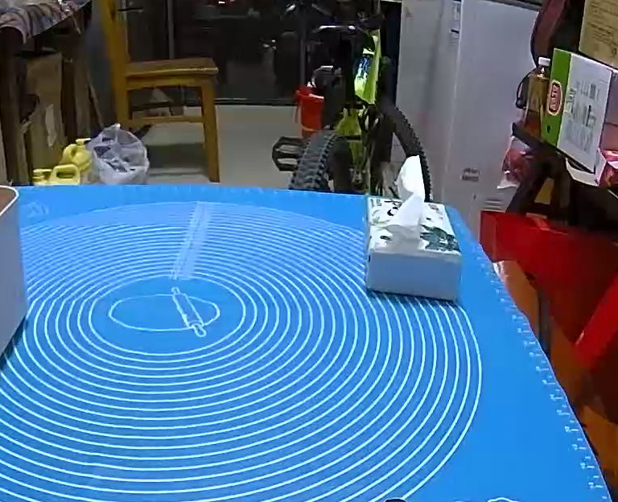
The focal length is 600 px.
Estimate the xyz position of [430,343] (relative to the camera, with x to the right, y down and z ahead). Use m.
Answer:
(0.105, 0.075, 0.502)

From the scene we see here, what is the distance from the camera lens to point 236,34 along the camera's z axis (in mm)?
3189

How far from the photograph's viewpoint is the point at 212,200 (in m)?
0.770

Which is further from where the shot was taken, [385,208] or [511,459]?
[385,208]

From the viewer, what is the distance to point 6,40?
3.996 feet

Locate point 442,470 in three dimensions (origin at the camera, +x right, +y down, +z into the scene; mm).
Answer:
(90, 136, 363)

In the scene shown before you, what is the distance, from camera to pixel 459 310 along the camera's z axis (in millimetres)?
558

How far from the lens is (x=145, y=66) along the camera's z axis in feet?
7.091

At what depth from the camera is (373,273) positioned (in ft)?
1.851

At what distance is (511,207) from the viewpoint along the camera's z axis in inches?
55.74

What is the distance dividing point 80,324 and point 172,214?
0.259m

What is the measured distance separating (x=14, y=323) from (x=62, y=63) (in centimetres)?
157.6

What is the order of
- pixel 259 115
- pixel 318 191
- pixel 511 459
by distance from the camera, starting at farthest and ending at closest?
pixel 259 115 > pixel 318 191 > pixel 511 459

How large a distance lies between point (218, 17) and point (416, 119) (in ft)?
5.580

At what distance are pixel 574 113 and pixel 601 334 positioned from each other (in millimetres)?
455

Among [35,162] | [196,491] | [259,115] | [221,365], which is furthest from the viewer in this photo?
[259,115]

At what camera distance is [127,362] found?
440 mm

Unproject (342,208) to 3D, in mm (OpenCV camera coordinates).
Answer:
(44, -55, 773)

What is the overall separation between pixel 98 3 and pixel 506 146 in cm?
139.6

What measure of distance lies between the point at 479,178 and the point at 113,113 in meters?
1.286

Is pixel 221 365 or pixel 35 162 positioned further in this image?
pixel 35 162

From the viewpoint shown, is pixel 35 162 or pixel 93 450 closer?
pixel 93 450

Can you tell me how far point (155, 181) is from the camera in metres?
2.190
